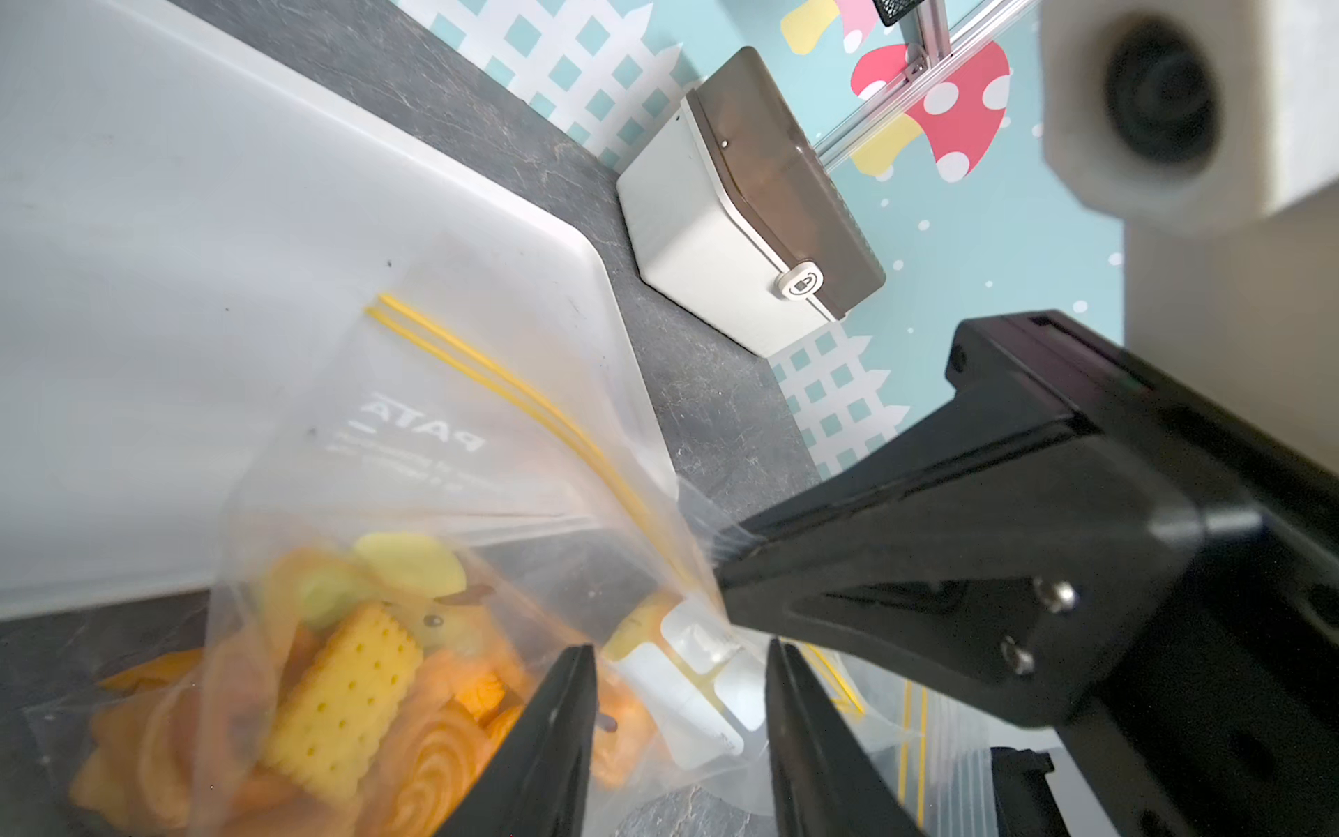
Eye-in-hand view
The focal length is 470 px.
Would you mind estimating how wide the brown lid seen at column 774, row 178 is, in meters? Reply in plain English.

The width across the brown lid seen at column 774, row 178 works out to 0.090 m.

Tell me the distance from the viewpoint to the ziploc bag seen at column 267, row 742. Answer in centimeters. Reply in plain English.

The ziploc bag seen at column 267, row 742 sits 12.4 cm from the camera.

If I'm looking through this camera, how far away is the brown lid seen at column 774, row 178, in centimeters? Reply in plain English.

The brown lid seen at column 774, row 178 has a depth from the camera of 46.4 cm.

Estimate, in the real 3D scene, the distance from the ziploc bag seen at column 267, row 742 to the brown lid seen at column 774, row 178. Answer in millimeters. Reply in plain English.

The direct distance between the ziploc bag seen at column 267, row 742 and the brown lid seen at column 774, row 178 works out to 495 mm.

